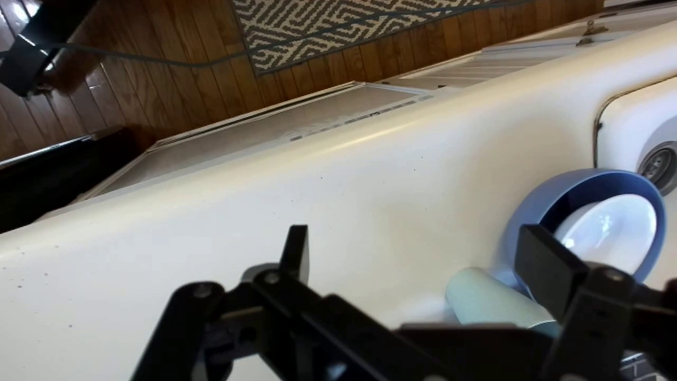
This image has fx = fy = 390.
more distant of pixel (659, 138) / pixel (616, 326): pixel (659, 138)
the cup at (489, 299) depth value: 39.3 centimetres
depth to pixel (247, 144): 62.8 centimetres
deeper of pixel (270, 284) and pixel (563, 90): pixel (563, 90)
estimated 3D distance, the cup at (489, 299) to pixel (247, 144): 42.5 centimetres
